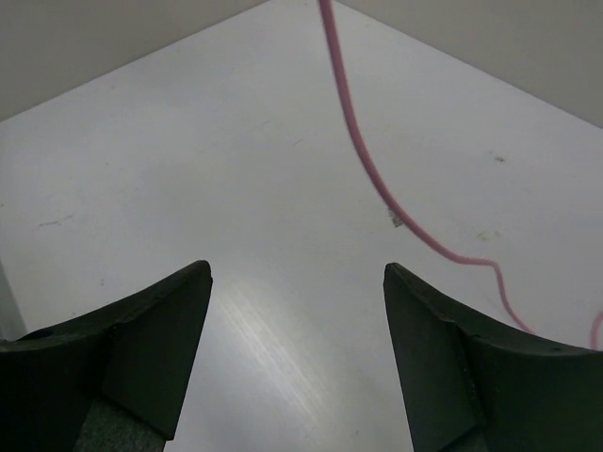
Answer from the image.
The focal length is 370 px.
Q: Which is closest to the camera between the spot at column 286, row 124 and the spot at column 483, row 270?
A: spot at column 483, row 270
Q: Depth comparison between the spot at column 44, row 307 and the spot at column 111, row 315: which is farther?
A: spot at column 44, row 307
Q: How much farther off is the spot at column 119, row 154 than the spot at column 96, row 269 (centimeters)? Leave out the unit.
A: 10.4
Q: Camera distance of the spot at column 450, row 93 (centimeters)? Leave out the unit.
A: 55.4
